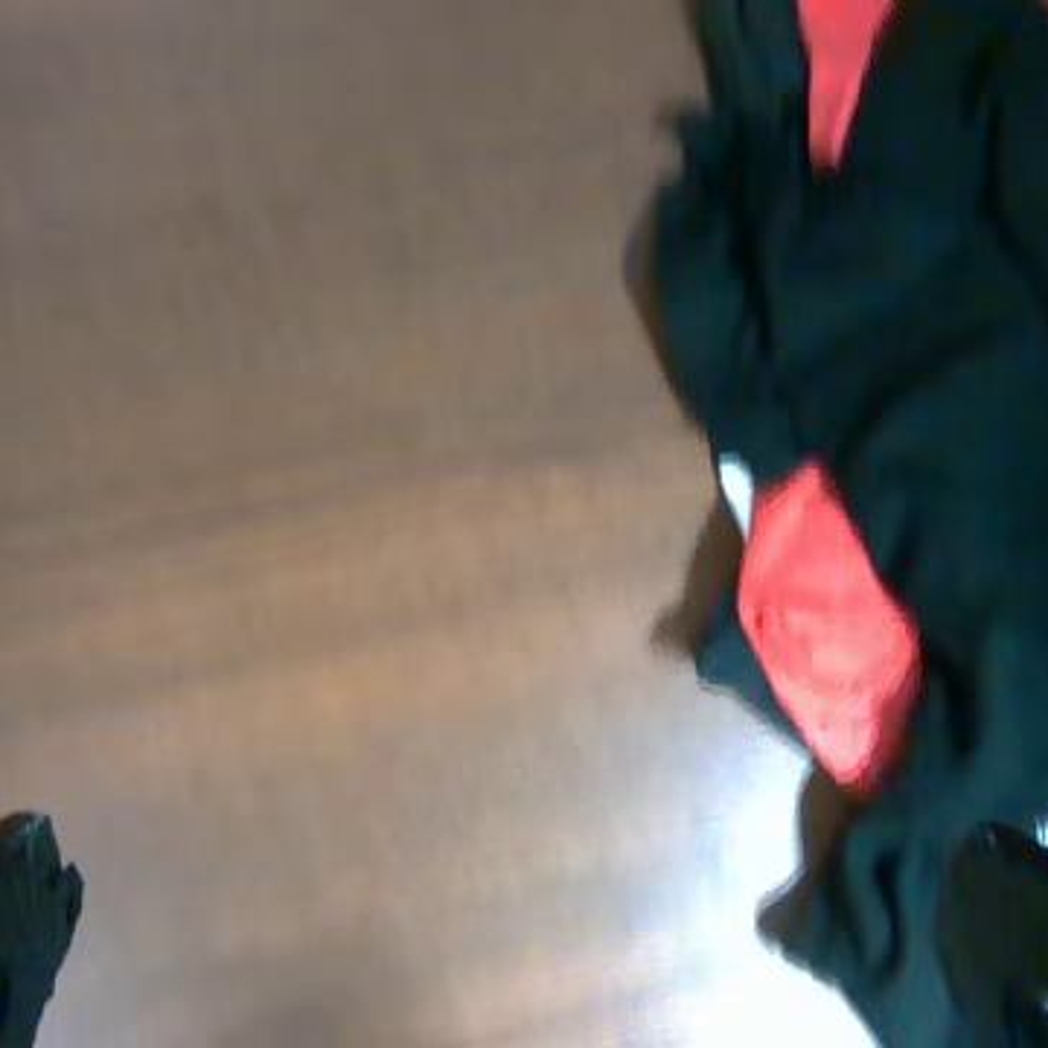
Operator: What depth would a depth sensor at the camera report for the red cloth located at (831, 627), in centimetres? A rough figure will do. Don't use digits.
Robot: forty-two centimetres
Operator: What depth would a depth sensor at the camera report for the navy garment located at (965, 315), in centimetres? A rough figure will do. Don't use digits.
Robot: forty-two centimetres
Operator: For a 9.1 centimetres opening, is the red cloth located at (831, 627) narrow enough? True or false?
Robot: true
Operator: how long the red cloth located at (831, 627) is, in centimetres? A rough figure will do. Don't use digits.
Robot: thirteen centimetres
